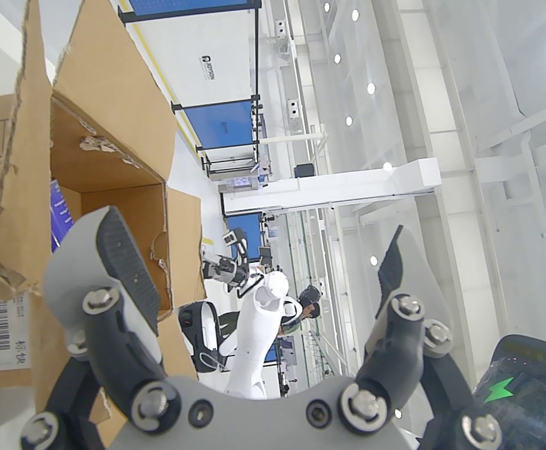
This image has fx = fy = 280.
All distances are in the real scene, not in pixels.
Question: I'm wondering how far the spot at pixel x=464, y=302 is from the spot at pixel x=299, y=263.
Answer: The distance is about 11.7 feet.

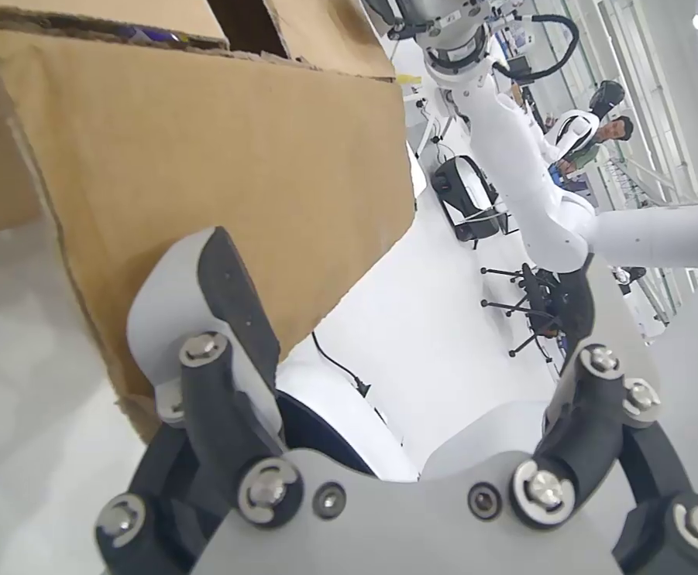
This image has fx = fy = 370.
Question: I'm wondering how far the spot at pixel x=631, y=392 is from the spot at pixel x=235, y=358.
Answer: The distance is about 0.3 feet.

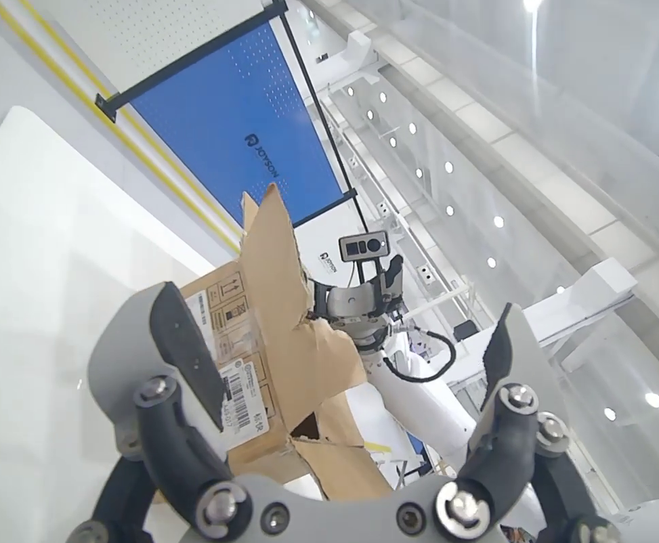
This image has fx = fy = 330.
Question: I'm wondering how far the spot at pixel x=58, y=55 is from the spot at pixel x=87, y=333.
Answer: The distance is about 7.2 feet.

